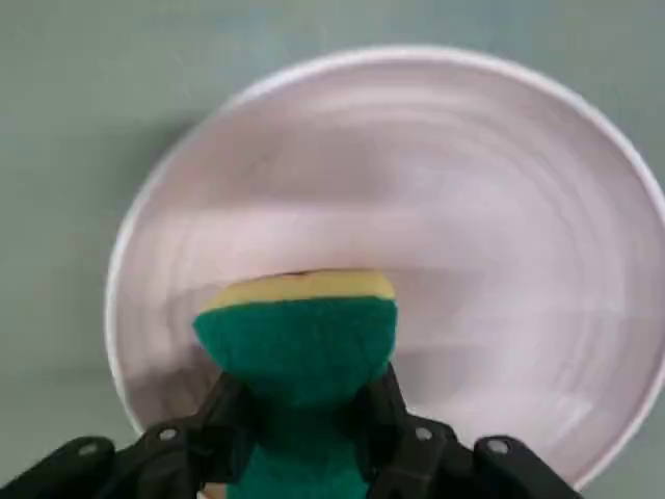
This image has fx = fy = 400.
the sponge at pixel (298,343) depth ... 12 centimetres
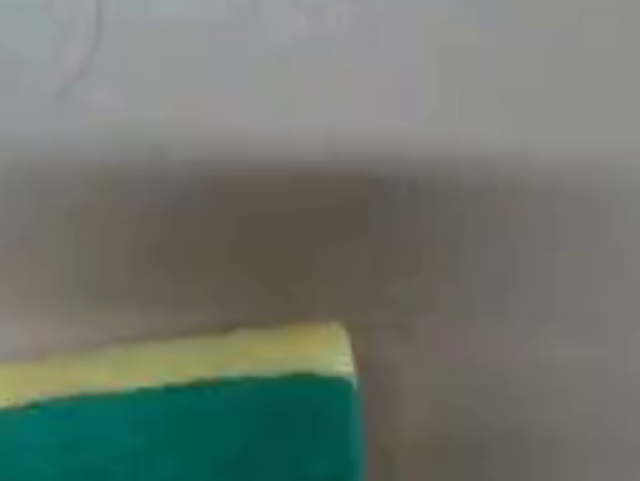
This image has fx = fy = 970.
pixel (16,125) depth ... 17 centimetres
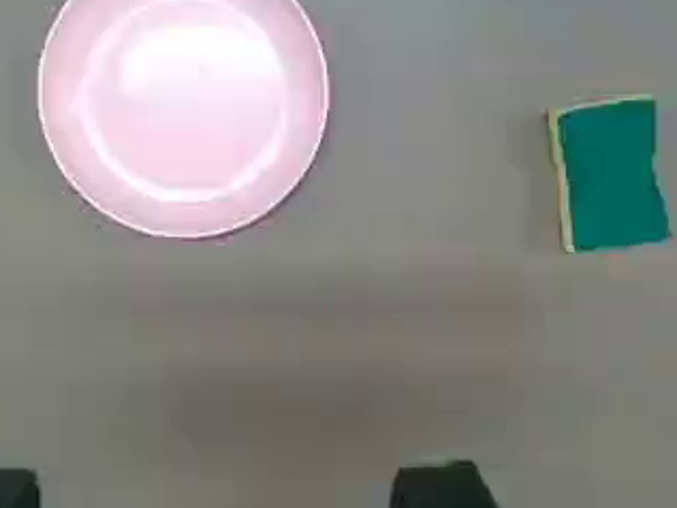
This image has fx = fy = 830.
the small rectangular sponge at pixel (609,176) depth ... 58 centimetres
